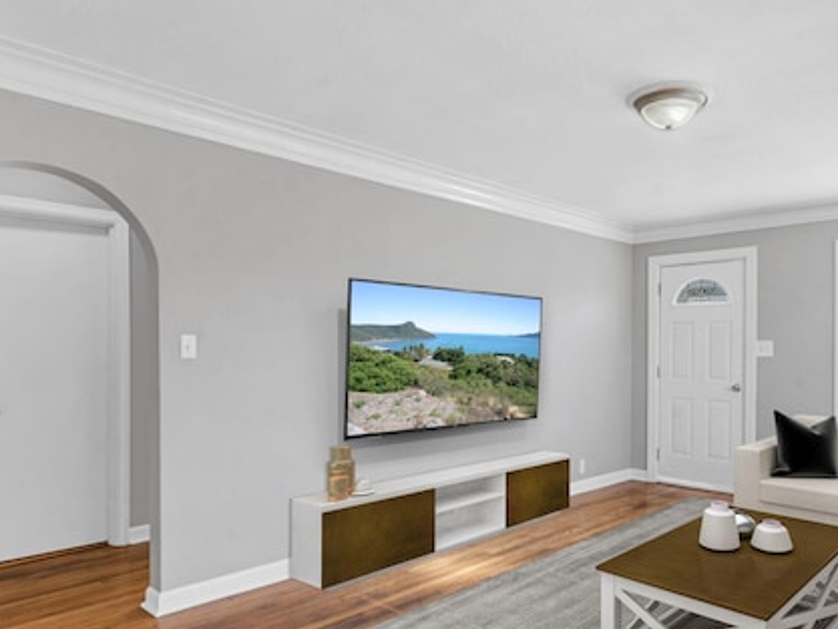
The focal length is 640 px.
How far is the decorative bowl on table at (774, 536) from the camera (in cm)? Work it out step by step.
Edges: (749, 541), (792, 541)
Real size: about 17.6 cm
Apparent size = 792 - 749 = 43 px
Depth = focal length * real size / apparent size = 640 * 17.6 / 43 = 262.0 cm
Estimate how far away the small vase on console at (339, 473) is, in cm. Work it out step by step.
Edges: (341, 444), (341, 500)
Real size: about 31.3 cm
Apparent size = 500 - 444 = 56 px
Depth = focal length * real size / apparent size = 640 * 31.3 / 56 = 357.7 cm
